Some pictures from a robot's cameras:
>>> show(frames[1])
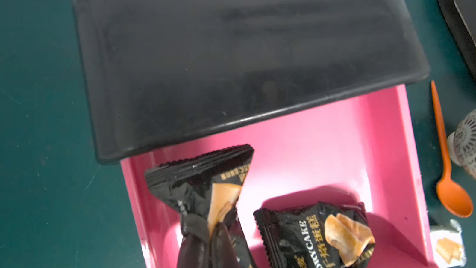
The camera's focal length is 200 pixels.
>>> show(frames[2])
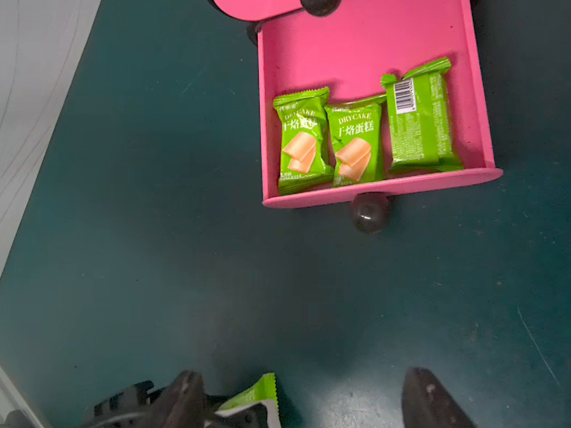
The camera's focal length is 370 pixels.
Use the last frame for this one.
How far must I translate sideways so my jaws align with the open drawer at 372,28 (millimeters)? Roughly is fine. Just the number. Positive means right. +62
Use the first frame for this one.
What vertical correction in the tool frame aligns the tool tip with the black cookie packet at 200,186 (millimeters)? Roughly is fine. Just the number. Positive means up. +25
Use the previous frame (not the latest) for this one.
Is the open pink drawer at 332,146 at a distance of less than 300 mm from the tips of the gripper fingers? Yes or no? Yes
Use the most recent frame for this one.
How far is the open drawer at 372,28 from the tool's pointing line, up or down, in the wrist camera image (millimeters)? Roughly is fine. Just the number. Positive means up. +65
